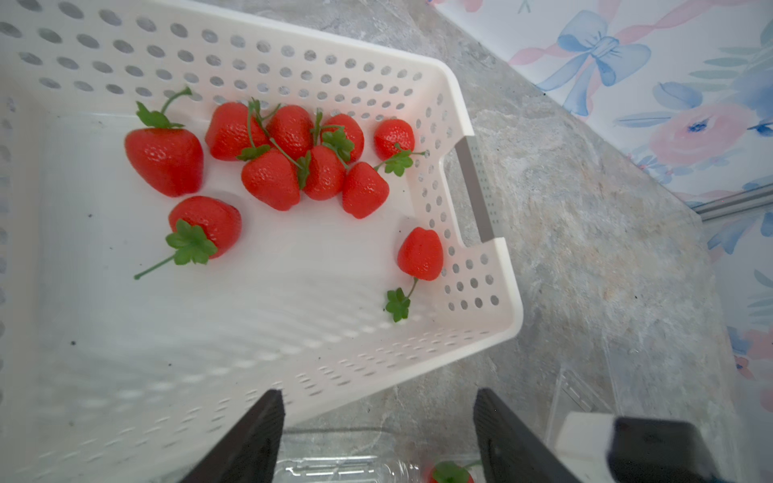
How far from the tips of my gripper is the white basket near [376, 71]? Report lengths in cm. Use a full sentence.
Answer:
The distance from the fingertips to the white basket near [376, 71] is 21.2cm.
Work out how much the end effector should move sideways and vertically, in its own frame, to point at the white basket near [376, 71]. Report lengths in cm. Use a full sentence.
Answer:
To center the white basket near [376, 71] on the tool axis, the gripper moves 0.3cm to the left and 10.7cm up.
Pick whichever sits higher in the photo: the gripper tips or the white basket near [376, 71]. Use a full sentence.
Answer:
In the photo, the white basket near [376, 71] appears higher than the gripper tips.
